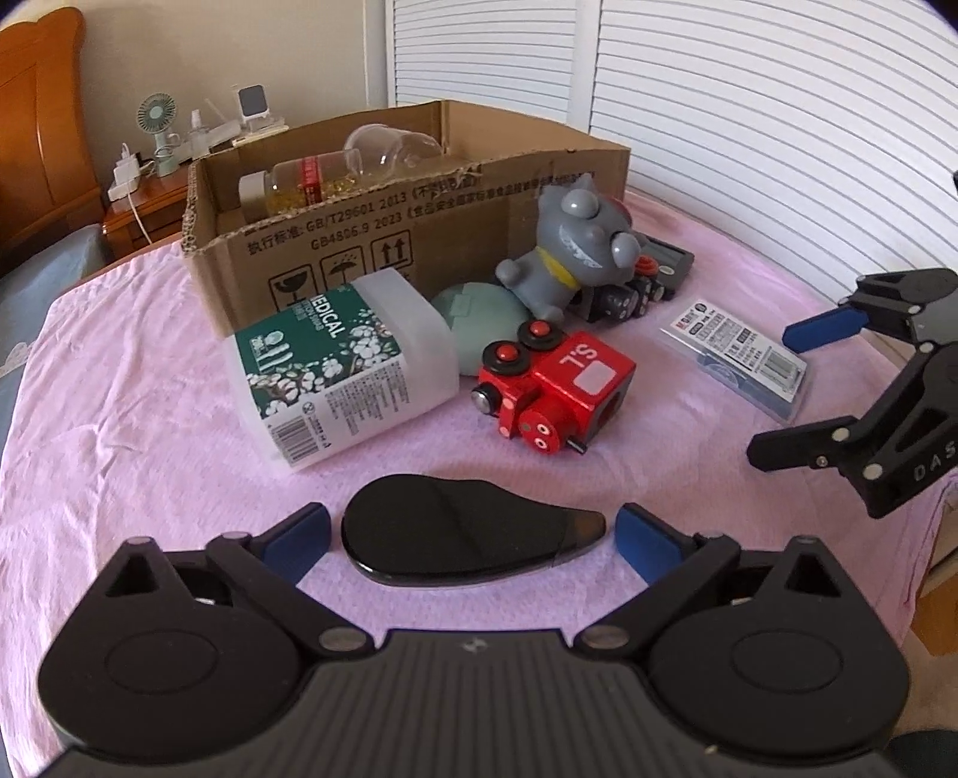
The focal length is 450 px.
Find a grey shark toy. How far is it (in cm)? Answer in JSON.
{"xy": [587, 244], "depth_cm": 18.3}
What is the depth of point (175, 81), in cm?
71.2
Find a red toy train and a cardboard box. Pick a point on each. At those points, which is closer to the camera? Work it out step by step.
Red toy train: pixel (554, 387), depth ≈ 16.2 cm
Cardboard box: pixel (440, 225), depth ≈ 20.0 cm
Depths: 16.2 < 20.0
Answer: red toy train
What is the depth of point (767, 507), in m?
0.153
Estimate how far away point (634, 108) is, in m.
0.507
